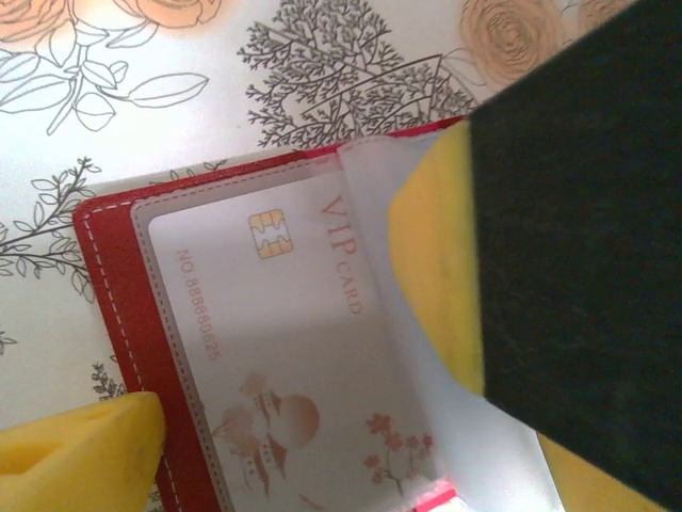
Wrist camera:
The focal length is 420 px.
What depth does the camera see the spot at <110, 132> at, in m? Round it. 0.10 meters.
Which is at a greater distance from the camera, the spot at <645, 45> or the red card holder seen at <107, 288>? The red card holder seen at <107, 288>.
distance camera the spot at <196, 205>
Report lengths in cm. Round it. 10 centimeters.
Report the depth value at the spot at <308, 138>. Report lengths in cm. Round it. 12 centimeters.
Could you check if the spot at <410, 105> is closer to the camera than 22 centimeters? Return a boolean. True
